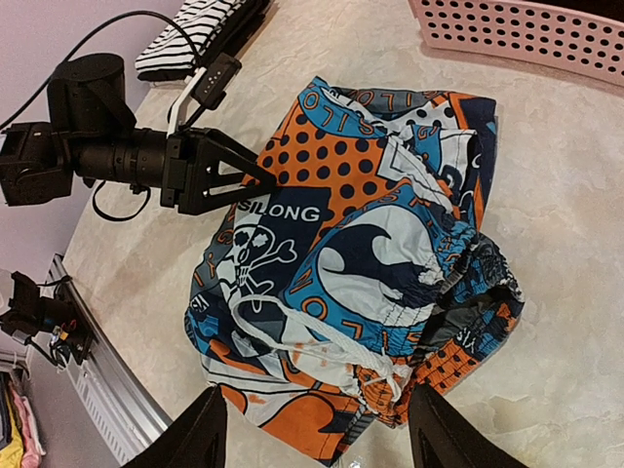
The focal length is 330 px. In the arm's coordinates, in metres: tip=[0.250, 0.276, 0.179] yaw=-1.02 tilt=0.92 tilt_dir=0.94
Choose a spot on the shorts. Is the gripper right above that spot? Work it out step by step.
Shorts: pixel (360, 254)
Going straight down, the gripper lands at: (400, 380)
Gap right in the image ≈ -0.022 m
Gap up in the image ≈ 0.088 m
Image right, in the arm's axes = (cos(yaw), sin(yaw)) = (cos(-1.02), sin(-1.02)) = (0.523, -0.852)
Image up, in the arm's axes = (-sin(yaw), cos(yaw)) = (0.852, 0.523)
Move = gap right · image right + gap up · image up = -0.022 · (0.523, -0.852) + 0.088 · (0.852, 0.523) = (0.063, 0.065) m
New position = tip + move = (0.250, 0.276) + (0.063, 0.065) = (0.313, 0.341) m
Distance to move = √(0.063² + 0.065²) = 0.091 m
Lined up (within 0.02 m)? 0.091 ≥ 0.02, so no
